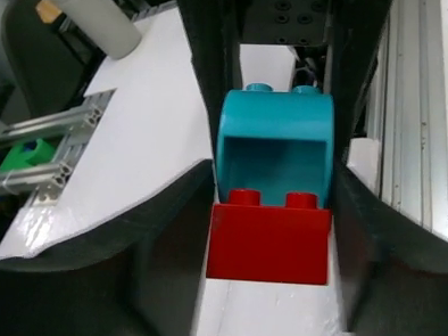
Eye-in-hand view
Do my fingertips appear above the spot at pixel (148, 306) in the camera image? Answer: Yes.
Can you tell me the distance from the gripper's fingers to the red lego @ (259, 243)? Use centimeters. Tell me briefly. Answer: Looks like 2.8 centimetres.
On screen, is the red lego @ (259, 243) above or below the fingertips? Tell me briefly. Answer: The red lego @ (259, 243) appears below the fingertips in the picture.
